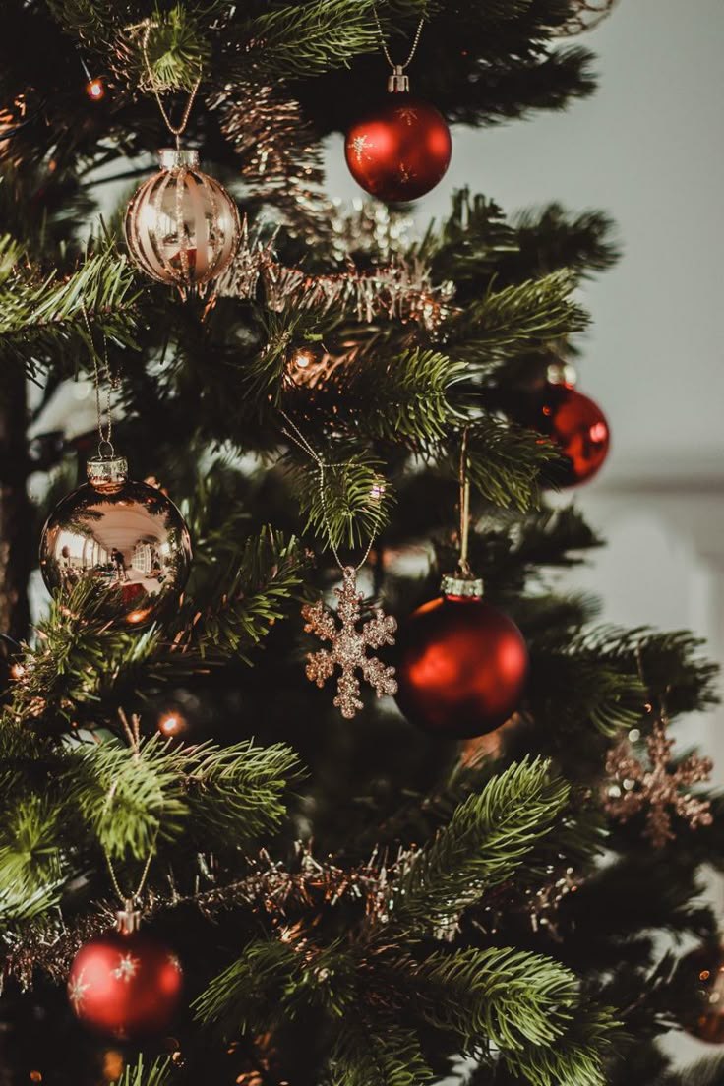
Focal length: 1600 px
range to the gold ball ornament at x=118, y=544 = 81.7 cm
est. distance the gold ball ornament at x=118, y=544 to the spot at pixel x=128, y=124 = 26.1 cm
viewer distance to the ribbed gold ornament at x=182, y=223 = 81.1 cm
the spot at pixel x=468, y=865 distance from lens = 82.8 cm
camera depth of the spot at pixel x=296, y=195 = 97.6 cm
